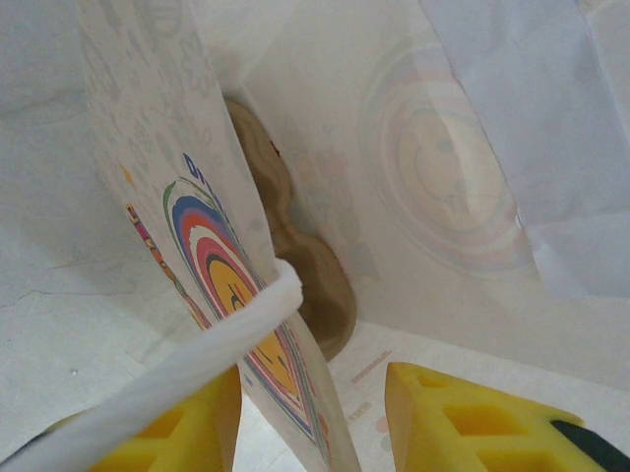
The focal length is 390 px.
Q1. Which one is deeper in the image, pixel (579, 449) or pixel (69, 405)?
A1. Pixel (69, 405).

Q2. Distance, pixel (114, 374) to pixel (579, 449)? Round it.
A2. 29 centimeters.

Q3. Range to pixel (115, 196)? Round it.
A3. 26 centimeters.

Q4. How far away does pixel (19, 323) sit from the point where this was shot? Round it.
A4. 25 centimeters.

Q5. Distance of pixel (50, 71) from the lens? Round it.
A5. 26 centimeters.

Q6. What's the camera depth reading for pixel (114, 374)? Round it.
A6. 27 centimeters.

